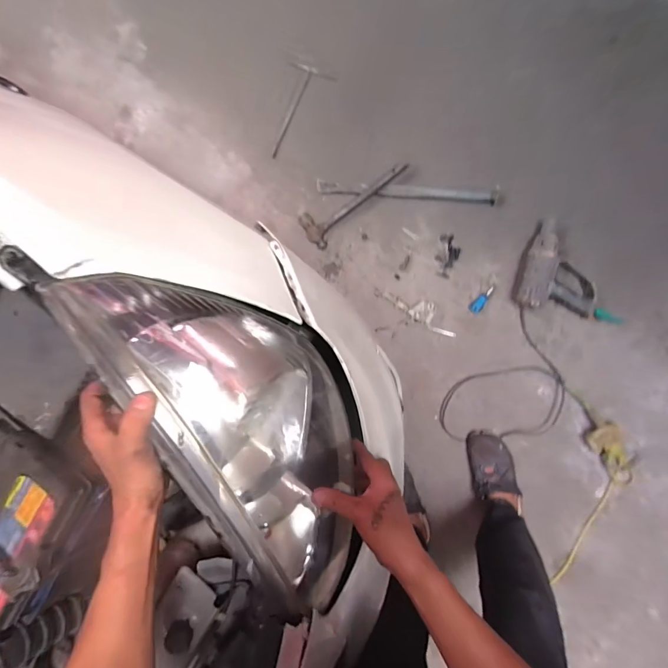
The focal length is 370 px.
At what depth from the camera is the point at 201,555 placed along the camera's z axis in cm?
54.2

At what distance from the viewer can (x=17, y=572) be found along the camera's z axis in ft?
1.41

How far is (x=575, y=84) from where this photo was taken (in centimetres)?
101.0

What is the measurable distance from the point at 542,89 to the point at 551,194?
12.51 inches

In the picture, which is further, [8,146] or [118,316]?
[8,146]

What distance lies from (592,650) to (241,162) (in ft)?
5.94

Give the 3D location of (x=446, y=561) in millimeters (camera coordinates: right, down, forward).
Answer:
(312, 632, 1025)

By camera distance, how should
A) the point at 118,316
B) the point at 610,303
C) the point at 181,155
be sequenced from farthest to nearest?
the point at 181,155
the point at 610,303
the point at 118,316

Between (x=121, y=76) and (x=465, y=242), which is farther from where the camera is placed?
(x=121, y=76)

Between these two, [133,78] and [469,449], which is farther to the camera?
[133,78]

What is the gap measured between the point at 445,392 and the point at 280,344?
76.7 cm

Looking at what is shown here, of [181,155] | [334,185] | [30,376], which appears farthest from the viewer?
[181,155]

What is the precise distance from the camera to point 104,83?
4.497 feet

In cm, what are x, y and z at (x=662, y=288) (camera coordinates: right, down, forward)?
(77.5, -10.8, 87.0)

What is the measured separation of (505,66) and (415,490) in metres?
1.30

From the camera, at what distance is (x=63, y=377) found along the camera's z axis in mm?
428

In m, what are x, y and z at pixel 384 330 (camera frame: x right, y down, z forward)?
(0.154, -0.010, 1.129)

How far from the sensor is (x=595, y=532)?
1.01m

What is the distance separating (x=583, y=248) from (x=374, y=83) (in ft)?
2.68

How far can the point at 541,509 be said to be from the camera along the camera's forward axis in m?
1.08

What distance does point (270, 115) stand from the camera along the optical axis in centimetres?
122.4

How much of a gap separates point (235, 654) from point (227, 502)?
219 millimetres

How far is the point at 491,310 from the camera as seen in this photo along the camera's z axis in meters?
1.05
